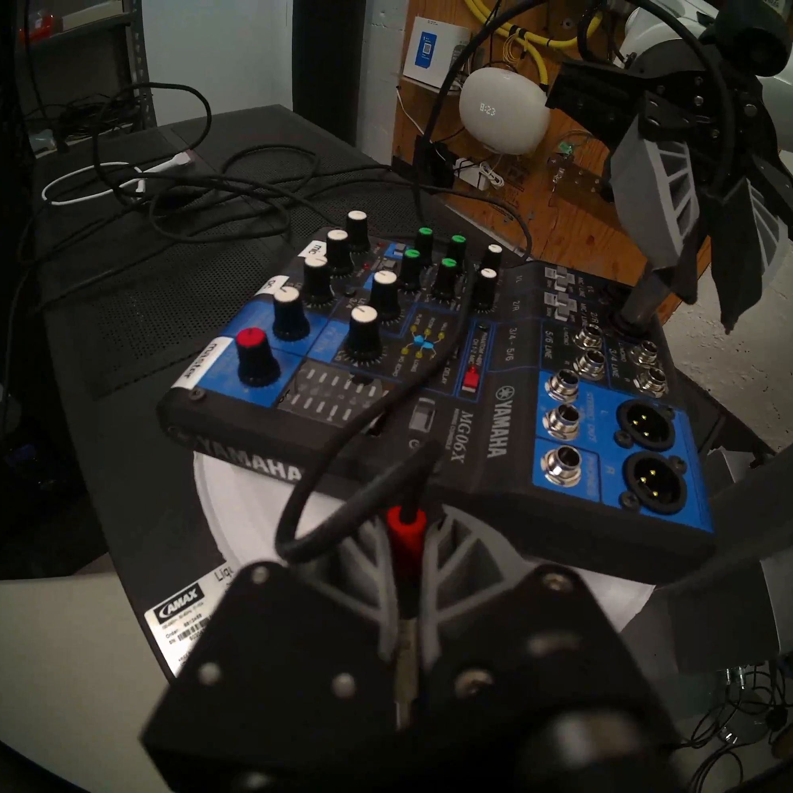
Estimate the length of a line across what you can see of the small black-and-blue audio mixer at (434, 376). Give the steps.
True size ≈ 18.6 cm
Edge pixels: (236, 316), (697, 456)
Size in pixels = sqrt((697 - 236)^2 + (456 - 316)^2) = 482 px
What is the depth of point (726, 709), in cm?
57.6
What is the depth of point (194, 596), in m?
0.138
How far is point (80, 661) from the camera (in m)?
0.248
